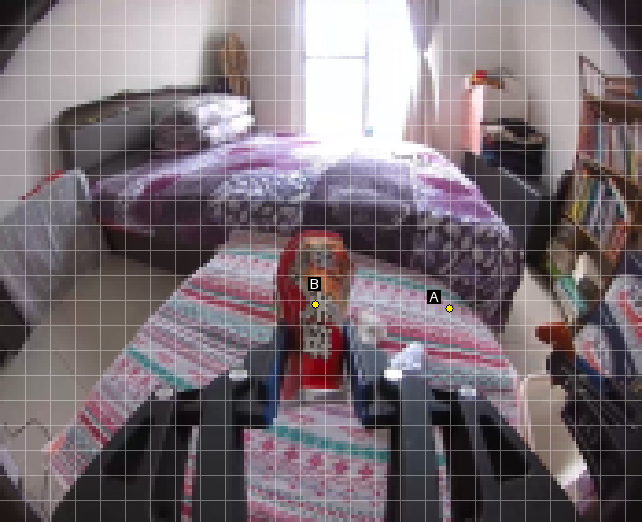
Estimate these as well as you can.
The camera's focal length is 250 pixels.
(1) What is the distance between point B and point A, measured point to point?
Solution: 0.383 m.
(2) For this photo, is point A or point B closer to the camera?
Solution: Point B.
